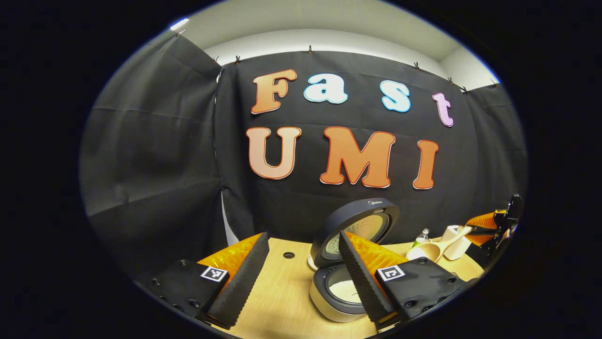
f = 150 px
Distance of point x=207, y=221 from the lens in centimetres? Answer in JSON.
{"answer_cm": 75.4}
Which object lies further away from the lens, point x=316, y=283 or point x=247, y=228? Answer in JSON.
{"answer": "point x=247, y=228"}
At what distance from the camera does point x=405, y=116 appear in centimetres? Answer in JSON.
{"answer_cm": 60.5}
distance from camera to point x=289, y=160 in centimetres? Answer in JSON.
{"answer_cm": 79.6}
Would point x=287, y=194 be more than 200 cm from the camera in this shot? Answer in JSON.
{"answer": false}
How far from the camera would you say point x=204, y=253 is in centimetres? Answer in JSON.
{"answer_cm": 67.8}
